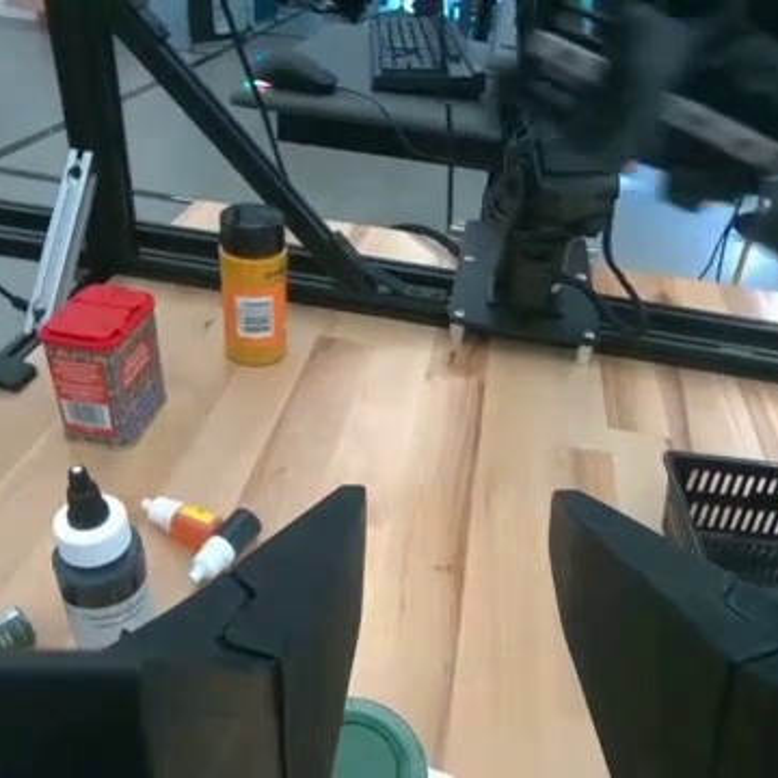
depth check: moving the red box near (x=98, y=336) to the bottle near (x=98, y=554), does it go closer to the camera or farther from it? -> closer
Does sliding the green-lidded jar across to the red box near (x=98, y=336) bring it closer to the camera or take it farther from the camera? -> farther
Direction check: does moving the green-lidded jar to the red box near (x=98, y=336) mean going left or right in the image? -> left
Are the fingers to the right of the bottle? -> yes
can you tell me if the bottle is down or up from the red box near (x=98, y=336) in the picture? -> down
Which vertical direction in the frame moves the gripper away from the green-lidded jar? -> up
